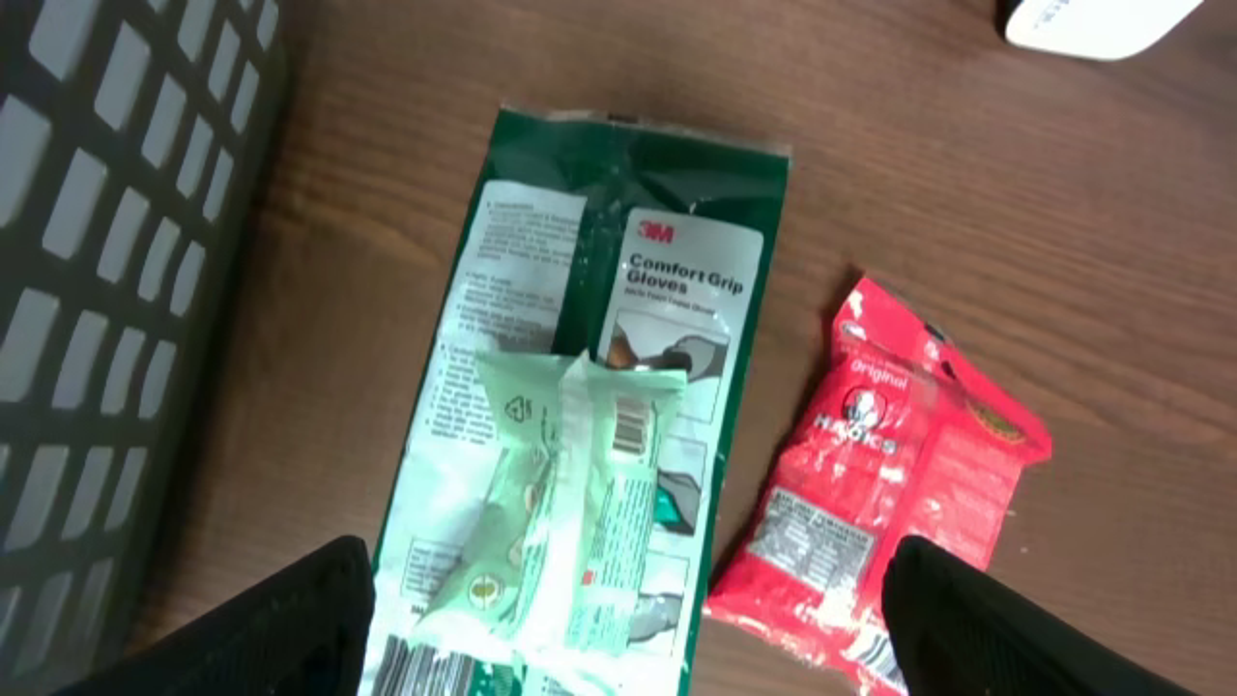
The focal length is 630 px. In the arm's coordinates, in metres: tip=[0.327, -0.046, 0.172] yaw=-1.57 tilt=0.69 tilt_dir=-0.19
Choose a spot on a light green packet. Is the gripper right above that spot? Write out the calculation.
Light green packet: at (534, 602)
Going straight down, the gripper lands at: (562, 524)
Gap right in the image: about -0.009 m
Gap up in the image: about -0.026 m
Image right, in the arm's axes = (cos(yaw), sin(yaw)) = (cos(-1.57), sin(-1.57)) = (0.001, -1.000)
Image up, in the arm's axes = (-sin(yaw), cos(yaw)) = (1.000, 0.001)
Move = gap right * image right + gap up * image up = -0.009 * (0.001, -1.000) + (-0.026) * (1.000, 0.001) = (-0.026, 0.009) m
Goal = tip + move = (0.327, -0.046) + (-0.026, 0.009) = (0.301, -0.037) m
Distance to move = sqrt((-0.026)^2 + 0.009^2) = 0.028 m
Lined up (within 0.02 m)? 0.028 >= 0.02, so no
